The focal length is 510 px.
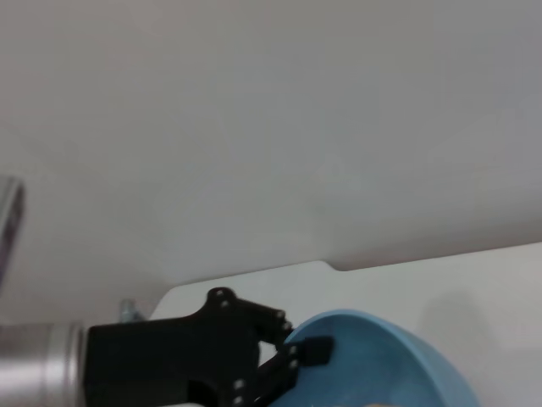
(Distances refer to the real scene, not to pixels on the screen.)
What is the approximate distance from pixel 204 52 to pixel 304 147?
123mm

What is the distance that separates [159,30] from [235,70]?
68 mm

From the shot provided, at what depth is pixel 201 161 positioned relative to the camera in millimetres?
539

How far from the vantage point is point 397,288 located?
1.726 feet

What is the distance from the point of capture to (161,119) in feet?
1.66

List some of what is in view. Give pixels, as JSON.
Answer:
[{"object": "blue bowl", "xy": [397, 365]}]

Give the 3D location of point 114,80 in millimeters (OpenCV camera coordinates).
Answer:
(-152, -116, 483)

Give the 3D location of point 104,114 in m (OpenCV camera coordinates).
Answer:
(-0.176, -0.092, 0.526)

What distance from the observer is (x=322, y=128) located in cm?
45.2

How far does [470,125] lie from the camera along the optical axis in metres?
0.40

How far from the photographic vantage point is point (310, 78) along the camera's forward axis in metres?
0.41

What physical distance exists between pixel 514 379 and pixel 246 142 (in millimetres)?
303

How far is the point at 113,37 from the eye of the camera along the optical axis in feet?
1.44

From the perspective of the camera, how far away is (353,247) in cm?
58.2

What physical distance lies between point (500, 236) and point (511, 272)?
54 mm
